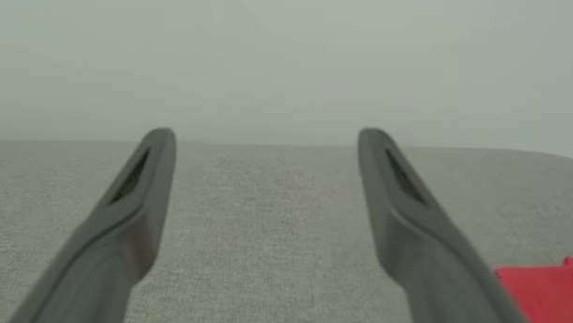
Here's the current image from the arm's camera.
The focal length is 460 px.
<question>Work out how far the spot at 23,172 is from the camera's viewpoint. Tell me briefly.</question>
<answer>The spot at 23,172 has a depth from the camera of 43.9 centimeters.</answer>
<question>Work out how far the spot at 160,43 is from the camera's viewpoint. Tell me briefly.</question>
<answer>The spot at 160,43 has a depth from the camera of 62.4 centimeters.</answer>
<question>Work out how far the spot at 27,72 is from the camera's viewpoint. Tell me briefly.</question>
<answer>The spot at 27,72 has a depth from the camera of 64.9 centimeters.</answer>
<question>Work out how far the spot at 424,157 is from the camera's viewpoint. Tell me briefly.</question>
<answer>The spot at 424,157 has a depth from the camera of 49.2 centimeters.</answer>
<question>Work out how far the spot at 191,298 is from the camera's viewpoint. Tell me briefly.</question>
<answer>The spot at 191,298 has a depth from the camera of 29.9 centimeters.</answer>
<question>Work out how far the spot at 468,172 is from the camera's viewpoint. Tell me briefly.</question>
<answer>The spot at 468,172 has a depth from the camera of 46.2 centimeters.</answer>
